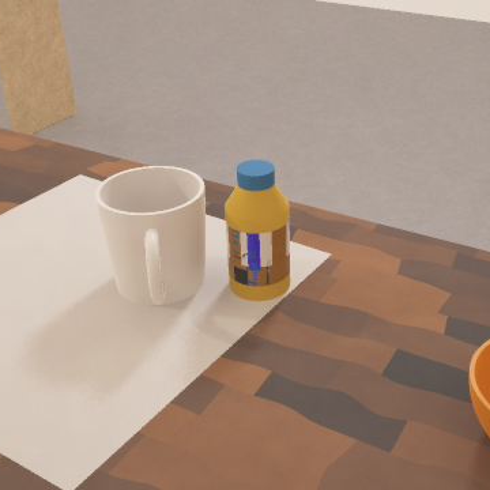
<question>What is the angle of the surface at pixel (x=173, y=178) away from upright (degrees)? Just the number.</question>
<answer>1</answer>
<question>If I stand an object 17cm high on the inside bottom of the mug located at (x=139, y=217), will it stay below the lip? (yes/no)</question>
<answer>no</answer>
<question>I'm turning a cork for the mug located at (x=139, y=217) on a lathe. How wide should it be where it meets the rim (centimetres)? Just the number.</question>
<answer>8</answer>
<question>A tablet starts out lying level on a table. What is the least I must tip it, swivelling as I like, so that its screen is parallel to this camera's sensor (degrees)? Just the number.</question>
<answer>59</answer>
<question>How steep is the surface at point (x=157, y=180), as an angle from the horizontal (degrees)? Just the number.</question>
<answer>88</answer>
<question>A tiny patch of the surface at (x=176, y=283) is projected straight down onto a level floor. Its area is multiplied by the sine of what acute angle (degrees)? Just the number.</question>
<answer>5</answer>
